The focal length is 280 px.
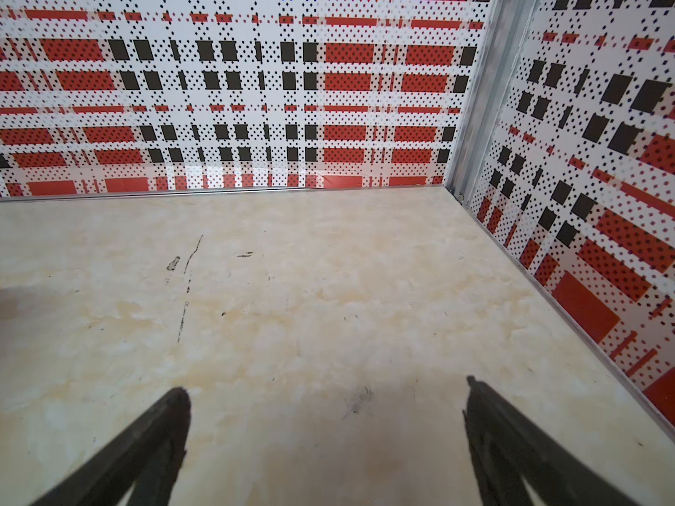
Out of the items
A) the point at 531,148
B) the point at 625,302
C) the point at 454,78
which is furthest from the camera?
the point at 454,78

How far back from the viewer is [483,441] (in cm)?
8.8

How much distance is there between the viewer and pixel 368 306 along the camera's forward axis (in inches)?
10.96

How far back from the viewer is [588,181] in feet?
1.01

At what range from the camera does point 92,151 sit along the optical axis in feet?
1.33

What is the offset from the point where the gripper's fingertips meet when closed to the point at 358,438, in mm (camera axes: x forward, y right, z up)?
(96, 19, -66)

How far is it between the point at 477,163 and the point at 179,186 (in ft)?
1.58

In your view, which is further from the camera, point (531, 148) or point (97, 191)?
point (97, 191)

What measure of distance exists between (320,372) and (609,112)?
0.35 m

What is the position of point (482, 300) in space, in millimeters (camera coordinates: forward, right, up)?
(291, 143, -44)

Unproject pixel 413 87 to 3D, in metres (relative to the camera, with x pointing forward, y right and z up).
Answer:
(0.422, 0.111, 0.230)

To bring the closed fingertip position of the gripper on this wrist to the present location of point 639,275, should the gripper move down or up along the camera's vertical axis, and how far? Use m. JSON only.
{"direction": "up", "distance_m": 0.030}

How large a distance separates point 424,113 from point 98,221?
0.52m

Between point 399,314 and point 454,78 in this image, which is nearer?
point 399,314

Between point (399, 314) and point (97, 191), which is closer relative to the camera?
point (399, 314)

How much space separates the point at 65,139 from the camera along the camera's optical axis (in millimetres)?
391

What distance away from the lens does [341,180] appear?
48.6 cm

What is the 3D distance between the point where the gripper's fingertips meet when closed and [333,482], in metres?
0.11

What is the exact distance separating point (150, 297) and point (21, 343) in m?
0.10

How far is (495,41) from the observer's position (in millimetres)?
390

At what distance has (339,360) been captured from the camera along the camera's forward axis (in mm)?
233

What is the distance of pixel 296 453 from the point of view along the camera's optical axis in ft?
0.60

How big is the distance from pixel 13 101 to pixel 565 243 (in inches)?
28.19

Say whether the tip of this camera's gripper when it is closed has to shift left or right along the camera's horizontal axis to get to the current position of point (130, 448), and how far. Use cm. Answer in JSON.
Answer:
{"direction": "left", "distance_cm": 4.4}

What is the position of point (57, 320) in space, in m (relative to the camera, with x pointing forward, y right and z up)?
(0.255, -0.264, -0.060)

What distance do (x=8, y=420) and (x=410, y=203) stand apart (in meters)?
0.47

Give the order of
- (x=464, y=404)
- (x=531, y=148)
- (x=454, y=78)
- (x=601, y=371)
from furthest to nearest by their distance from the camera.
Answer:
1. (x=454, y=78)
2. (x=531, y=148)
3. (x=601, y=371)
4. (x=464, y=404)
